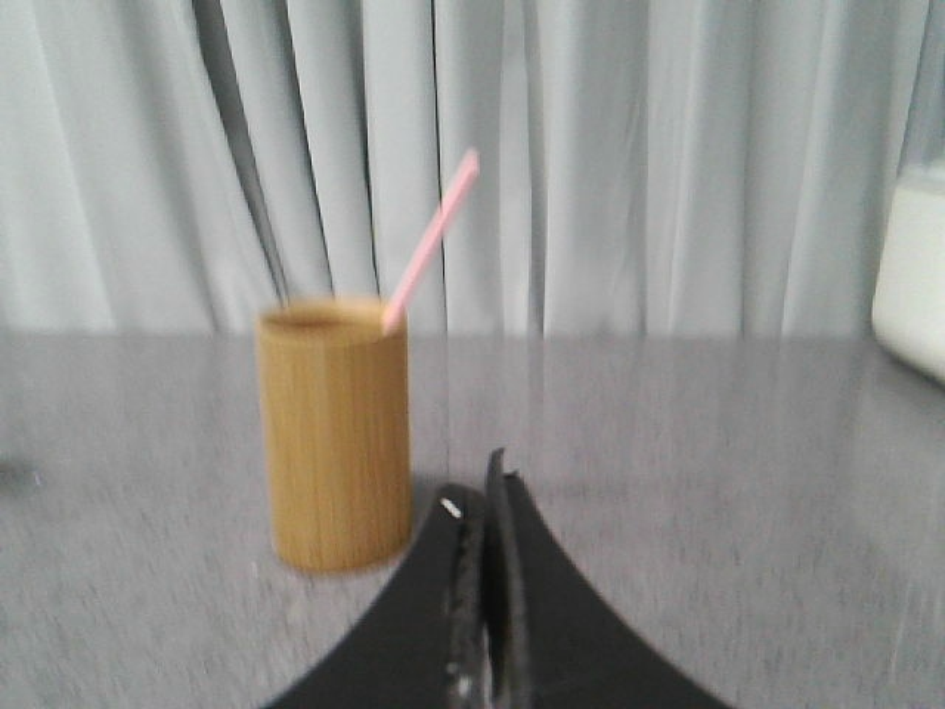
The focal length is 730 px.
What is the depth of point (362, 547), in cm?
39.2
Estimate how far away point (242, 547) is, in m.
0.42
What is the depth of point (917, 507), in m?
0.45
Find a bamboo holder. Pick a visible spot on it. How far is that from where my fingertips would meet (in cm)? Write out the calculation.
Where the fingertips would meet: at (486, 537), depth ≈ 11.7 cm
Bamboo holder: at (332, 375), depth ≈ 36.2 cm
Forward = object depth - fingertip depth = 36.2 - 11.7 = 24.5 cm
Right of the fingertips ≈ -7.0 cm
Down from the fingertips ≈ -1.3 cm
Straight-line distance = sqrt(forward^2 + right^2 + down^2) = sqrt(24.5^2 + (-7.0)^2 + (-1.3)^2) = 25.5 cm
